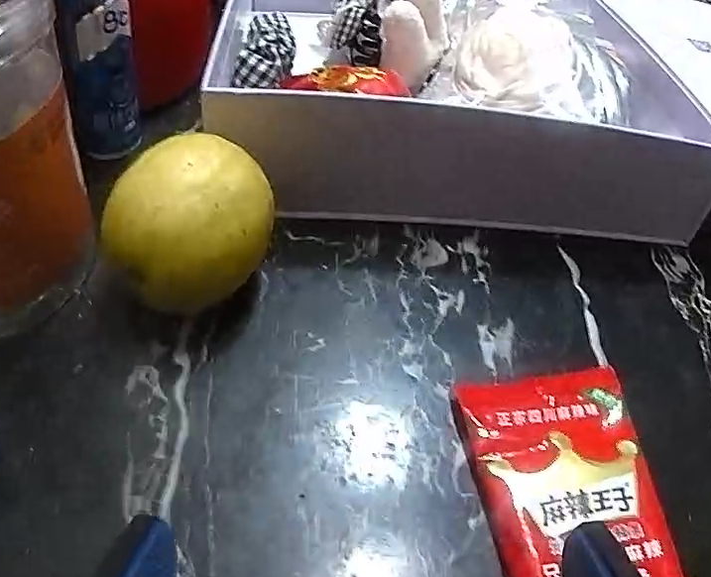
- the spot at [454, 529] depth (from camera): 162 mm.
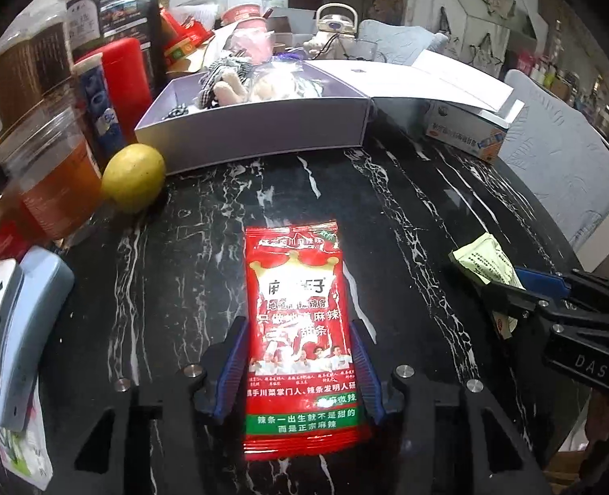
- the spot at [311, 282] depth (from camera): 132 mm.
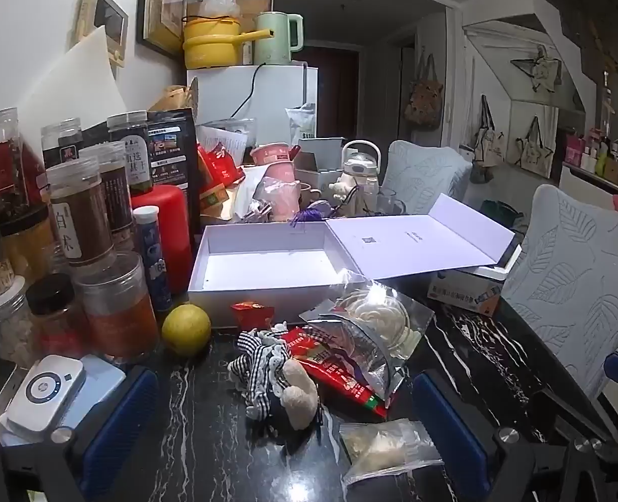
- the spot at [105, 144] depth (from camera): 278 mm.
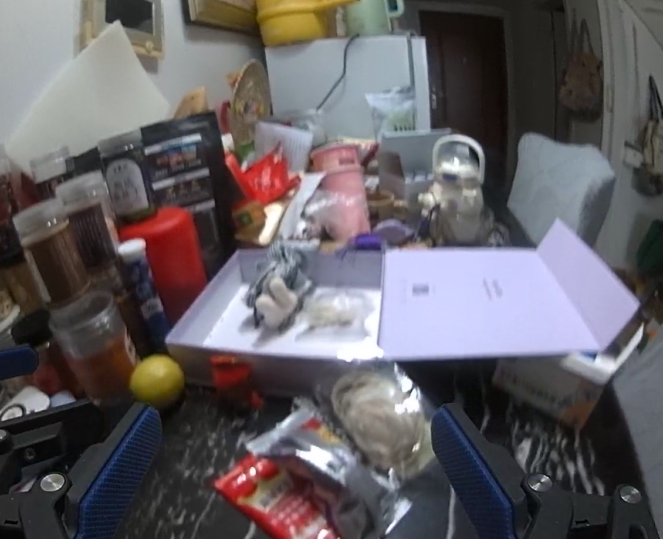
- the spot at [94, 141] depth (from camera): 477 mm.
